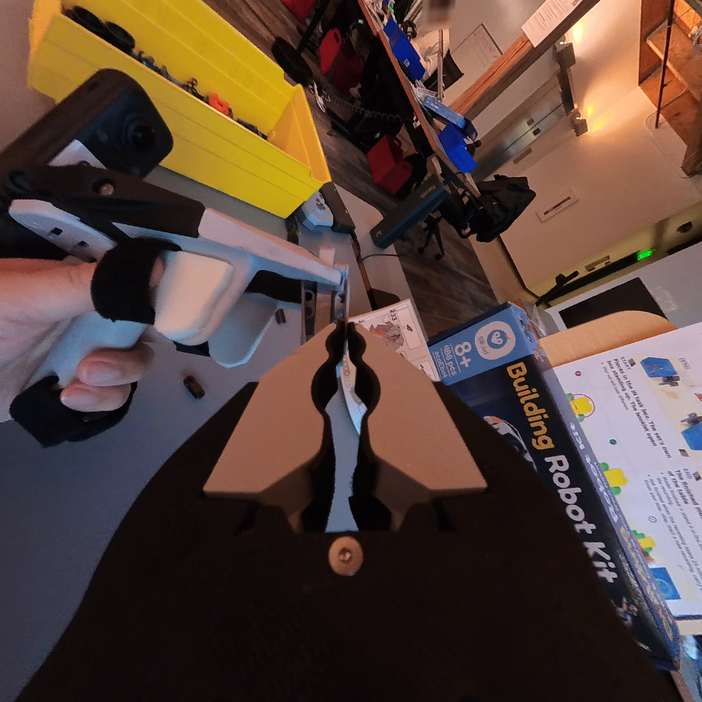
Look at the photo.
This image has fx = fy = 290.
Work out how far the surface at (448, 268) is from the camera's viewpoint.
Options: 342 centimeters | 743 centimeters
342 centimeters

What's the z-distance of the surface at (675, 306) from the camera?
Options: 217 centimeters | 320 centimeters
320 centimeters

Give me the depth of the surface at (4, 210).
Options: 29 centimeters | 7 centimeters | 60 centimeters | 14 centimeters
14 centimeters

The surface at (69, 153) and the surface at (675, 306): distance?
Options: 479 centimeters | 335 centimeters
479 centimeters

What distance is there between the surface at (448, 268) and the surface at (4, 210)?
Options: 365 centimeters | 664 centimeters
365 centimeters

